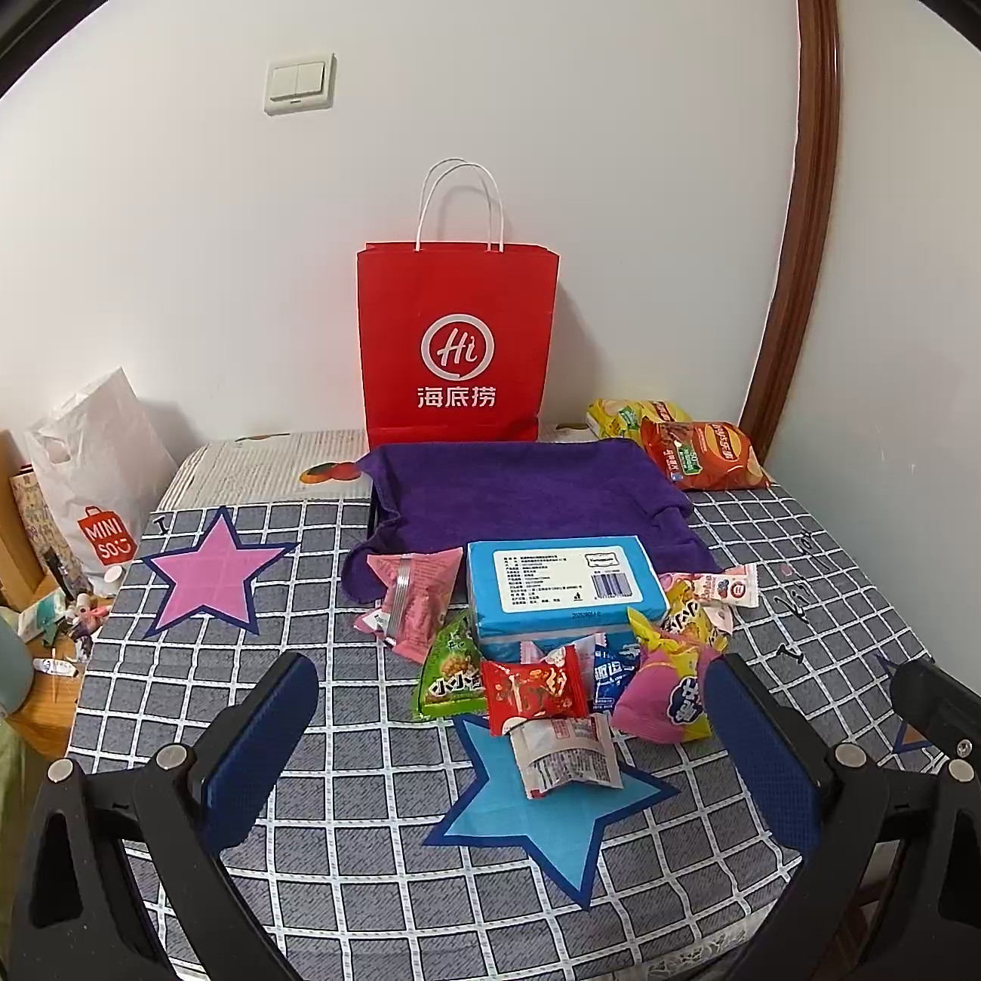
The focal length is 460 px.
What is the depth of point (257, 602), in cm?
38.3
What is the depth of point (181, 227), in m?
0.40
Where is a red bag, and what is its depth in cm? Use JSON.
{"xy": [458, 340], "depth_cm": 50.2}
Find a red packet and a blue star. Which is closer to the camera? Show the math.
Red packet: at (532, 687), depth ≈ 31.1 cm
Blue star: at (558, 823), depth ≈ 25.9 cm
Compare the depths: 25.9 < 31.1
Closer: blue star
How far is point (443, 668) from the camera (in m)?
0.32
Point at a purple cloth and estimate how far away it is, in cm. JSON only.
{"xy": [521, 491], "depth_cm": 55.1}
